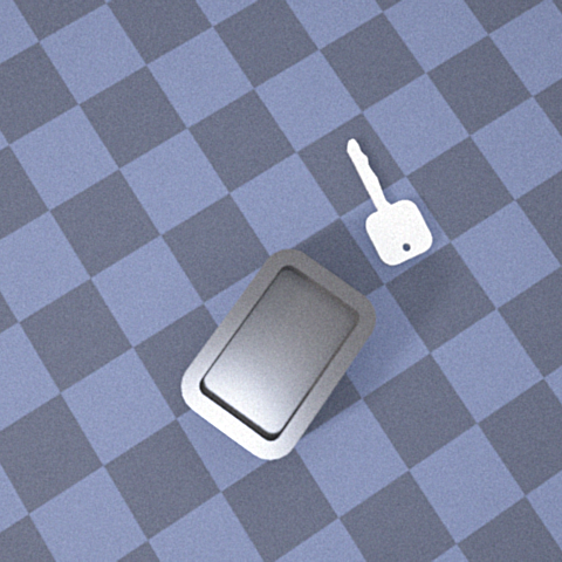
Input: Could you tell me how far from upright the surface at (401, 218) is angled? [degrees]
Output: 90°
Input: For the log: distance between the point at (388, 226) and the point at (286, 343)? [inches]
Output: 3 inches
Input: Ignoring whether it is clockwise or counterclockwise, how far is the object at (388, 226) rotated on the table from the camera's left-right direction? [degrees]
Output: 64°
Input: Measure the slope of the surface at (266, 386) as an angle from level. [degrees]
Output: 0°
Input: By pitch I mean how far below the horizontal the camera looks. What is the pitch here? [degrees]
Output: 82°
